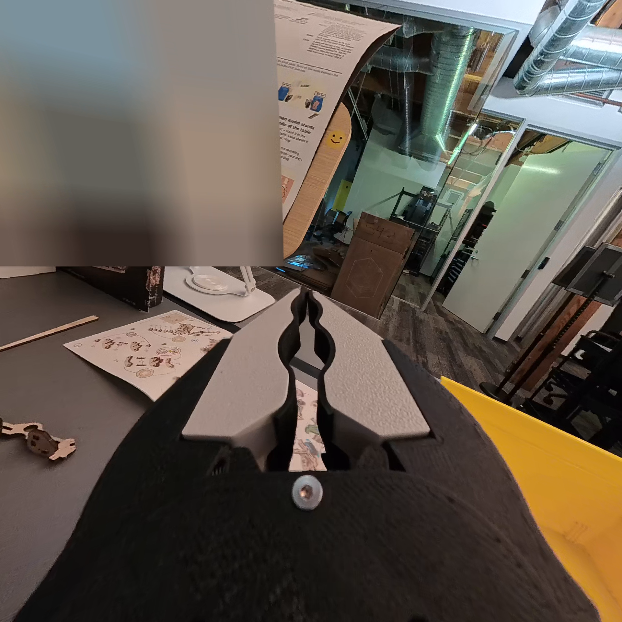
viewer distance to the spot at (548,295) (feet):
11.6
true distance the spot at (548,295) to the spot at (55,533) (feet):
15.7
depth order the spot at (55,533) vs the spot at (374,318) - farther:
spot at (374,318)
the spot at (346,68) depth (from camera) (feet):
1.1
